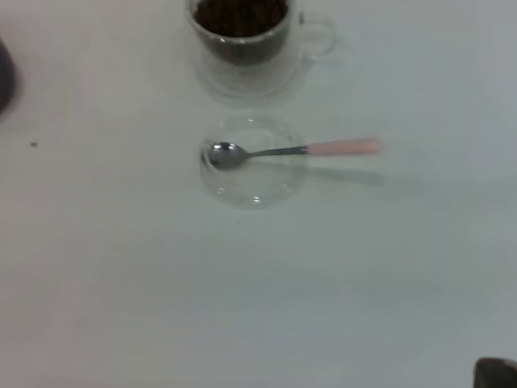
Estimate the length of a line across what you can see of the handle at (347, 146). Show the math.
Physical size ≈ 6.0 cm
Endpoints: (307, 149), (380, 145)
Size in the image = √((380 − 307)² + (149 − 145)²) = 73 px
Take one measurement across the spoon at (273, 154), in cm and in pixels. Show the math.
Physical size ≈ 14.0 cm
Endpoints: (206, 156), (378, 151)
Size in the image = √((378 − 206)² + (156 − 151)²) = 172 px
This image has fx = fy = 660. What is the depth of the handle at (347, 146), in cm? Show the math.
Distance = focal length × physical size ÷ size in the image = 660 × 6.0 ÷ 73 = 54.2 cm
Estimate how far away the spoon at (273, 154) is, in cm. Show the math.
Distance = focal length × physical size ÷ size in the image = 660 × 14.0 ÷ 172 = 53.7 cm
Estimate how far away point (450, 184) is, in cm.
53.2
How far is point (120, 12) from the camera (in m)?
0.608
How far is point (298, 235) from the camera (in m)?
0.508
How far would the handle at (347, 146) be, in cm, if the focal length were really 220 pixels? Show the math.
Distance = focal length × physical size ÷ size in the image = 220 × 6.0 ÷ 73 = 18.1 cm
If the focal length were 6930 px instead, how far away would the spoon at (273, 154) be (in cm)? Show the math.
Distance = focal length × physical size ÷ size in the image = 6930 × 14.0 ÷ 172 = 564.1 cm
